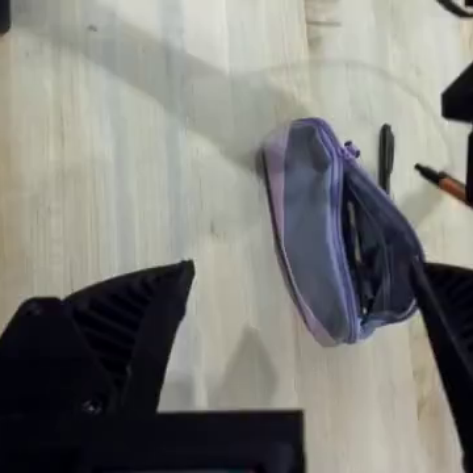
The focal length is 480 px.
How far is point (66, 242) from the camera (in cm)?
41.6
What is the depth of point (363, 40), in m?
0.566
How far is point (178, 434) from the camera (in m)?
0.093
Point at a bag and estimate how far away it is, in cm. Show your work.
Position in the image: (368, 300)
Edges: (286, 126), (382, 325)
Span in the image = √((382 − 286)² + (325 − 126)²) = 221 px
True span ≈ 21.7 cm
Depth = focal length × true span / span in the image = 480 × 21.7 / 221 = 47.1 cm
